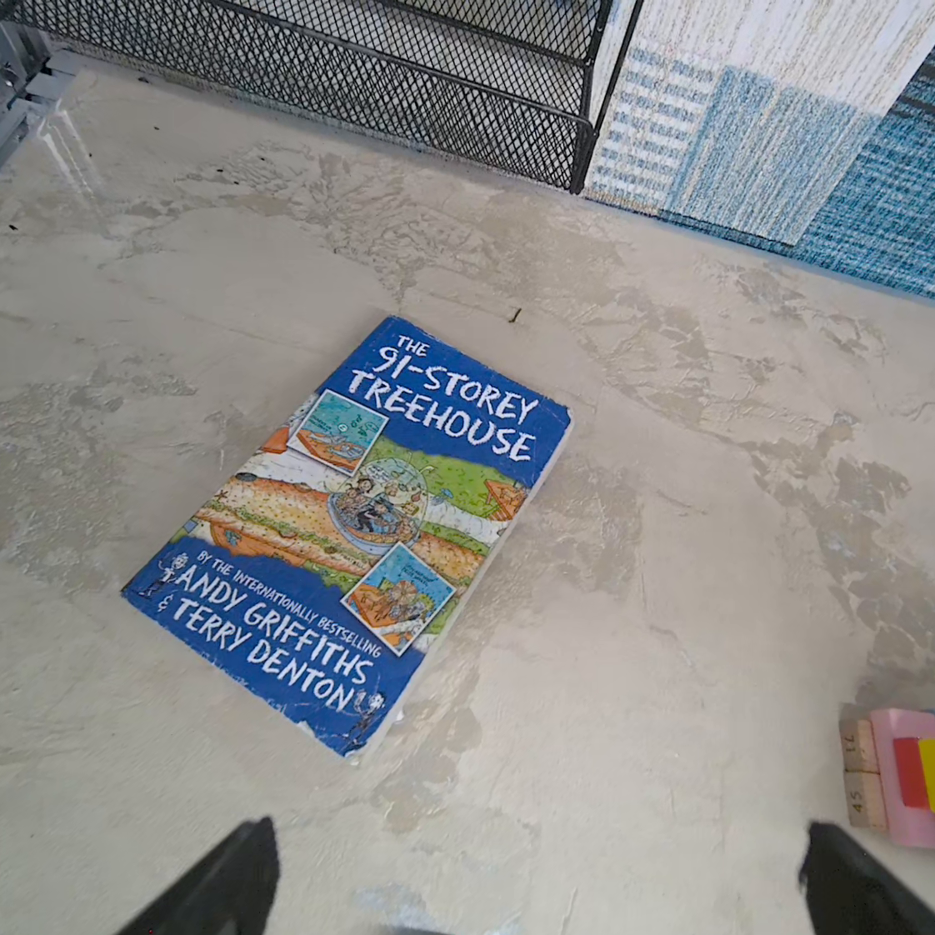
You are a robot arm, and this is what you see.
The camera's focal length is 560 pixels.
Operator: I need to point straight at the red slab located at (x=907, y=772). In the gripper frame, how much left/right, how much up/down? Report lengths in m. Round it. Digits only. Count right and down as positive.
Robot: (0.19, 0.16)
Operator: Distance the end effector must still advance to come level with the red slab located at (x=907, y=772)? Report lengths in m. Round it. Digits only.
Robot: 0.13
